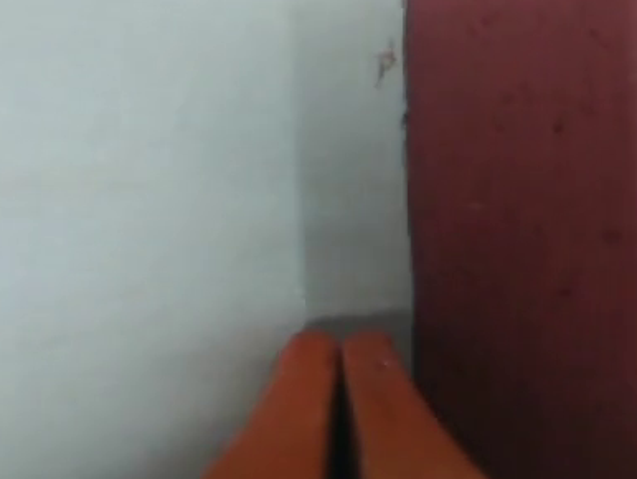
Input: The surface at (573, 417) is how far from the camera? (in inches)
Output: ~4 inches.
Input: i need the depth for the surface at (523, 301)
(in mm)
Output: ~104 millimeters.
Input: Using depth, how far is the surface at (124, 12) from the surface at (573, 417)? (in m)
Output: ~0.08 meters.
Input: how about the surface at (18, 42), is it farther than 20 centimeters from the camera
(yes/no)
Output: No.
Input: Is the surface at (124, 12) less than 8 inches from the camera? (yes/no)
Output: Yes.
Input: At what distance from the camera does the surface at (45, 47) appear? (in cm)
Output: ~11 centimeters.
